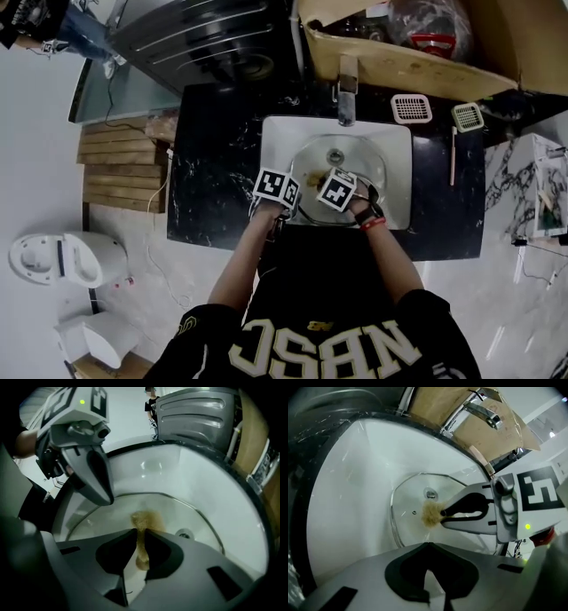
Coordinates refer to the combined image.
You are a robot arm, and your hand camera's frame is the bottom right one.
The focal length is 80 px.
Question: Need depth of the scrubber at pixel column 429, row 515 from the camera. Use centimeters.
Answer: Its depth is about 14.8 centimeters.

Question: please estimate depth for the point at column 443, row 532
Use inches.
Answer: 7.8 inches from the camera.

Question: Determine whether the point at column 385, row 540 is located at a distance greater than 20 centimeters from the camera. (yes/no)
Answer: no

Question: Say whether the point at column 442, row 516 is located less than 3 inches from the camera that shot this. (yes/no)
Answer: no

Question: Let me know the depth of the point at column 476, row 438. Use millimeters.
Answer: The camera is 275 millimeters from the point at column 476, row 438.

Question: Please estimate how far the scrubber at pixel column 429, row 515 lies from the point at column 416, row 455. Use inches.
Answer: About 6.6 inches apart.

